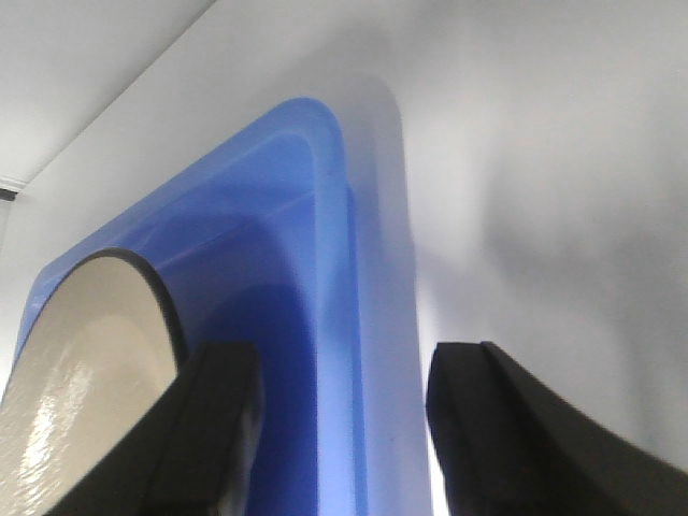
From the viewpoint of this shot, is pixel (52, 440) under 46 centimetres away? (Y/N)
Y
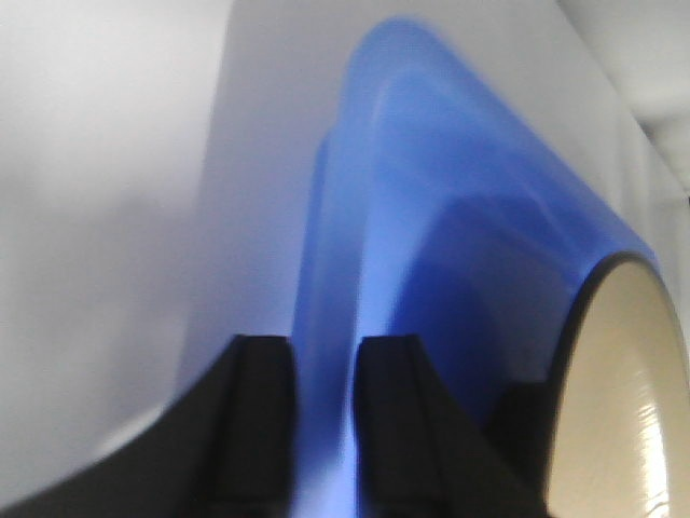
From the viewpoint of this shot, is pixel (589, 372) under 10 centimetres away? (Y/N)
N
